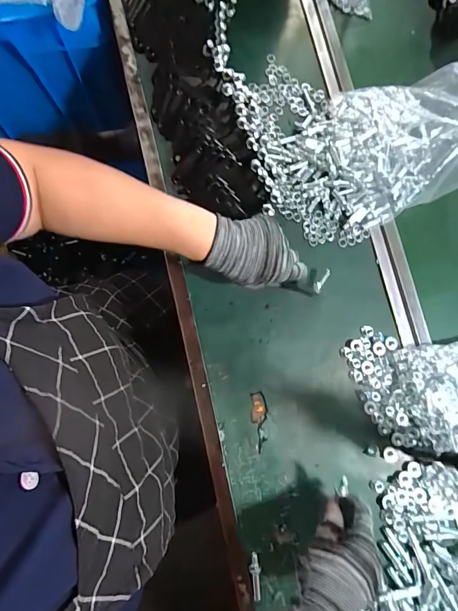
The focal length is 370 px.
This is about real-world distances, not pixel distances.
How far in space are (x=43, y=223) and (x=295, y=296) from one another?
12.37 inches

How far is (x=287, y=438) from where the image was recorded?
477 millimetres

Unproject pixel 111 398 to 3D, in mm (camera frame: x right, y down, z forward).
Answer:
(-97, 76, 305)

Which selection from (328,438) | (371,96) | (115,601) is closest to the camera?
(115,601)

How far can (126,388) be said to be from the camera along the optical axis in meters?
0.336

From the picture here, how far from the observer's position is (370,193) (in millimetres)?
518

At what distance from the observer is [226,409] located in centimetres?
47.6

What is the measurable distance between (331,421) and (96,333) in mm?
320

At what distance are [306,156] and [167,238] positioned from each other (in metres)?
0.256

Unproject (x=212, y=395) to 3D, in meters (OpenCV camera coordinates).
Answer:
(-0.022, 0.115, 0.476)

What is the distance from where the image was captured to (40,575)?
209mm

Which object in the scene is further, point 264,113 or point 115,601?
point 264,113

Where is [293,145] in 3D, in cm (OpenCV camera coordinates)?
(9.2, -22.8, 52.9)

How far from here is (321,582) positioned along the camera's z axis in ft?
1.143

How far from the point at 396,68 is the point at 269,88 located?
220 millimetres

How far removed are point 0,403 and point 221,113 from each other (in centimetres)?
43.4

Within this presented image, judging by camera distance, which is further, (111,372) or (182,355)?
(182,355)

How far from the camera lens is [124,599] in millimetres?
251

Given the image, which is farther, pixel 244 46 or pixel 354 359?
pixel 244 46

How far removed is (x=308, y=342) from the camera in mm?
497

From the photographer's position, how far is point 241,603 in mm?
433

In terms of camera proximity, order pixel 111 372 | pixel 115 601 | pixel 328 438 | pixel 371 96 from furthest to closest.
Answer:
pixel 371 96 > pixel 328 438 > pixel 111 372 > pixel 115 601

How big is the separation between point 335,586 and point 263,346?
0.848 ft
